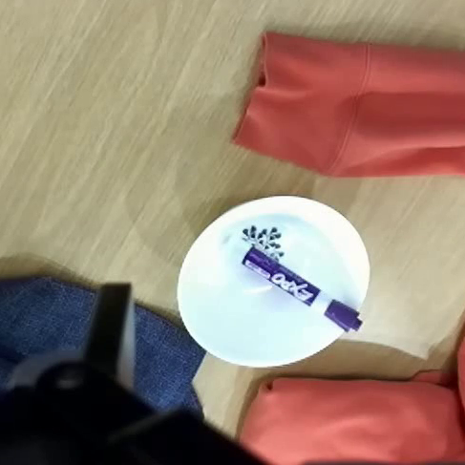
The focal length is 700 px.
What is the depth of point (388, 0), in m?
0.507
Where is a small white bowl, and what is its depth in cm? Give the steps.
Location: (252, 325)
Endpoints: (179, 312), (366, 250)
Size in the image = √((366 − 179)² + (312 − 250)²) = 197 px
Real size ≈ 15.2 cm
Distance = focal length × real size ÷ size in the image = 700 × 15.2 ÷ 197 = 54.0 cm
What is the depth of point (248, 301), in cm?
59.0
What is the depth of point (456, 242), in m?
0.610
